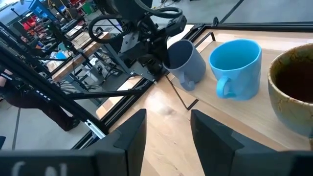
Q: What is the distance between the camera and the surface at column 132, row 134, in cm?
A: about 6.9 cm
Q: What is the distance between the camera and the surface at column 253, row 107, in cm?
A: about 30.7 cm
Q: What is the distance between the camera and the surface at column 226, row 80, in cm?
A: about 28.0 cm
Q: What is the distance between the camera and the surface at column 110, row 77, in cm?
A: about 245.6 cm
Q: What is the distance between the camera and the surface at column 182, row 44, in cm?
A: about 41.0 cm
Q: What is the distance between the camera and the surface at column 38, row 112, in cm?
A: about 330.6 cm
